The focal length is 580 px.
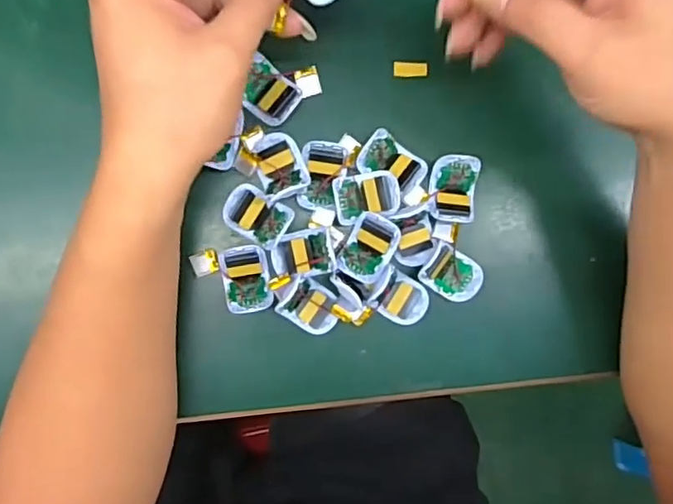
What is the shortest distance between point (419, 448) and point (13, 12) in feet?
1.472

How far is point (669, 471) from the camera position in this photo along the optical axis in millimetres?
369

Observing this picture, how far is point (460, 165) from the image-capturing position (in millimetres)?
382

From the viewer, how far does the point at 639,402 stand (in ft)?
1.260

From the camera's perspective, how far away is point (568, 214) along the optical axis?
421 millimetres

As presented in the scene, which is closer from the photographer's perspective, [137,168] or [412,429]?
[137,168]

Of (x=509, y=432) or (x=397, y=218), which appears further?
(x=509, y=432)

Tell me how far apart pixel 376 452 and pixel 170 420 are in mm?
236

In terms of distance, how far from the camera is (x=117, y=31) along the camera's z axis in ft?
0.855

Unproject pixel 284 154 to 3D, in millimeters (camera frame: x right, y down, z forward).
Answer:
(-33, -61, 370)

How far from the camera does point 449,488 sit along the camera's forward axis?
1.658 feet

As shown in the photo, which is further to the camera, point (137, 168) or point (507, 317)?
point (507, 317)

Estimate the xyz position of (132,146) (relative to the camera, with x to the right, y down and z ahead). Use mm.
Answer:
(-95, -48, 270)

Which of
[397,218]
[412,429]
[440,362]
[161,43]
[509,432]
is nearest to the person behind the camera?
[161,43]

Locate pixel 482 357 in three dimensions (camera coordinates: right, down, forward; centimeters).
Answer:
(10.3, 7.5, 41.1)

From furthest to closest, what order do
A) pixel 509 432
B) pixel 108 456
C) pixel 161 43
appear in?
pixel 509 432 → pixel 108 456 → pixel 161 43

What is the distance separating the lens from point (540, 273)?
0.422 m

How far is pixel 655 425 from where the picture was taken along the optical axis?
1.237ft

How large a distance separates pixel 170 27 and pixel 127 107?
0.040m

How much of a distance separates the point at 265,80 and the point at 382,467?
0.342 m

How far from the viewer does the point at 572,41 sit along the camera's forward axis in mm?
274

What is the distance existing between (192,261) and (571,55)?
0.238 metres

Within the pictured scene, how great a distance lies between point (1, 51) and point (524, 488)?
1.275m
